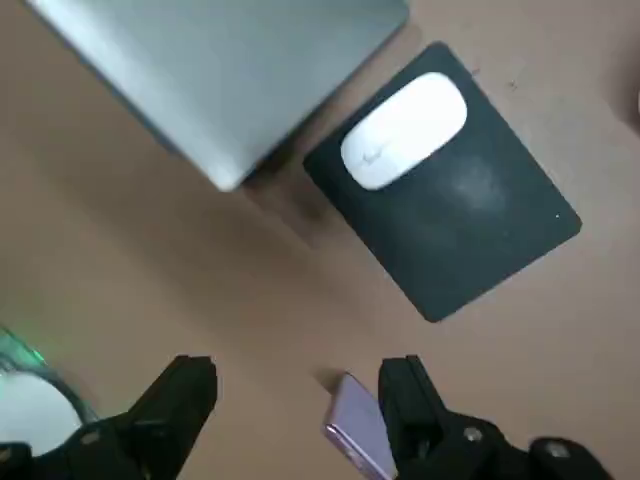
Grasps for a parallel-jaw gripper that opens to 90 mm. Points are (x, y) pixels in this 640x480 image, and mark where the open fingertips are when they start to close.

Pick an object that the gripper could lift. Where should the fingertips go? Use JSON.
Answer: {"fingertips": [[375, 97], [427, 170]]}

